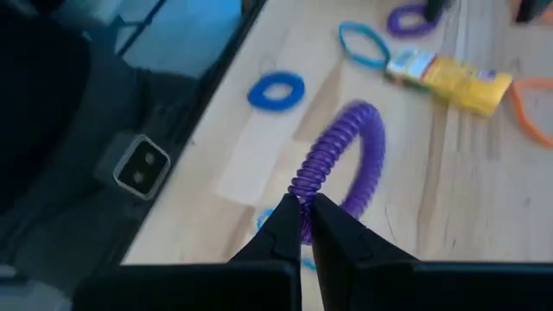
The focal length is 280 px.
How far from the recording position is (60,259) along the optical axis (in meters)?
0.468

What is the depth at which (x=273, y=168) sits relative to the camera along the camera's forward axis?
0.249 m

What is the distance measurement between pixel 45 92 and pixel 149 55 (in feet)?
4.756

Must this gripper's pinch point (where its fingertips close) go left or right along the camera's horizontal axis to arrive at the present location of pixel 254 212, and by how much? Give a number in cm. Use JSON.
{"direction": "left", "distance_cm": 3.4}

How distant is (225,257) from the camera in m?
0.221

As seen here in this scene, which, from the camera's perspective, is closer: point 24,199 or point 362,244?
point 362,244

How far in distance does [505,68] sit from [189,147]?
30.3 cm

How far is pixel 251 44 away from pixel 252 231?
221mm

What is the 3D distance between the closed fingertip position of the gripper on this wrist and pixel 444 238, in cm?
14.1

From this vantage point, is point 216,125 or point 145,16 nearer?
point 216,125

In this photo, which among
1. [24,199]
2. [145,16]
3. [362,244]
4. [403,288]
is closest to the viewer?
[403,288]

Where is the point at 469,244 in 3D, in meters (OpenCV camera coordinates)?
(0.128, 0.061, 0.191)

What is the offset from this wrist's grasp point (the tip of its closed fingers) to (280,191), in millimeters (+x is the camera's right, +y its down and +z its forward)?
(-12, 11, 129)

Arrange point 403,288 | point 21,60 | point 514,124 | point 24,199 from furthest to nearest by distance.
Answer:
point 24,199 → point 21,60 → point 514,124 → point 403,288

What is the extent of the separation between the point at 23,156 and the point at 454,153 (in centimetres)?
57.2

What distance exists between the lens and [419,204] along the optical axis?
0.690 feet

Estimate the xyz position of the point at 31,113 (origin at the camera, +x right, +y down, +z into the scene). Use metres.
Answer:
(-0.382, -0.064, 0.422)

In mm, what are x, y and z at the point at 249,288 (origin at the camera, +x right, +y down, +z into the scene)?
(-4, 17, 36)

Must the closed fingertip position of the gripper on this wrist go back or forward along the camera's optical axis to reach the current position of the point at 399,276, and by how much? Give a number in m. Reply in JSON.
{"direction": "back", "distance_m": 0.069}

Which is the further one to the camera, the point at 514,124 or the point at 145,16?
the point at 145,16

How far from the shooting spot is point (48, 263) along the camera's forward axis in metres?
0.480

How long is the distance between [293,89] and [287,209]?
214 mm

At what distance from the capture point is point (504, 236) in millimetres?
189

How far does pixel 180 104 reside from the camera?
0.924ft

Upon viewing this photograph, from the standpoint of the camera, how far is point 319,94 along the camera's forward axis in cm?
27.8

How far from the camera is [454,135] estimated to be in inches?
9.06

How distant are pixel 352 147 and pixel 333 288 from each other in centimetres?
18.3
